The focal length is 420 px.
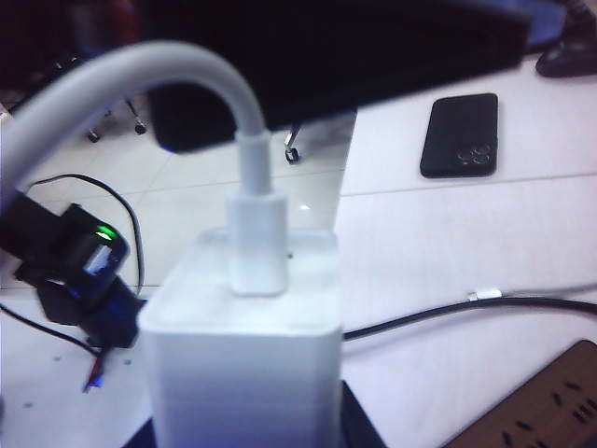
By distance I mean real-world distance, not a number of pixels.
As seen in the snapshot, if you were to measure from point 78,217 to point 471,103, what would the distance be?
50.4 cm

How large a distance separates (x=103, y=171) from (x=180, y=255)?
114.4 cm

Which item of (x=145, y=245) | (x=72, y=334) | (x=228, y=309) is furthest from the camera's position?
(x=145, y=245)

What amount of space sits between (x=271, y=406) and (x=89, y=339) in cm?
45.3

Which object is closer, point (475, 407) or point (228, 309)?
point (228, 309)

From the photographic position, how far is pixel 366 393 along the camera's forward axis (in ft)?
1.14

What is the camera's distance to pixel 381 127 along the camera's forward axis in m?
0.63

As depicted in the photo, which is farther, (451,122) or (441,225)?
(451,122)

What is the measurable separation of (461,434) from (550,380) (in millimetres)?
71

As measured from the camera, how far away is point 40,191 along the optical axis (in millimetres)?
2590

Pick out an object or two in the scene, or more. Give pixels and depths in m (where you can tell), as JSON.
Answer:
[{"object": "cable plug", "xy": [254, 234]}, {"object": "charger", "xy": [241, 346], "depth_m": 0.067}, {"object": "phone", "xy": [459, 135], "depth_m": 0.540}]

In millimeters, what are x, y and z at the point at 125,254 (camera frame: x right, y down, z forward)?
(-179, 32, 426)

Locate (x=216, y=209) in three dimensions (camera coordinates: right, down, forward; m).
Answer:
(-0.397, -0.060, 1.933)

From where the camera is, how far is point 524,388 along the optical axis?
288 millimetres

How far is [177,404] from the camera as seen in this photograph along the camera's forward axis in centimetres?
7.1

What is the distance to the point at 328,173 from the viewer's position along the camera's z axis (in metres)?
1.87

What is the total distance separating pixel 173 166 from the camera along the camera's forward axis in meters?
2.34

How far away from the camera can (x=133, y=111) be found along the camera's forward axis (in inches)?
122.49
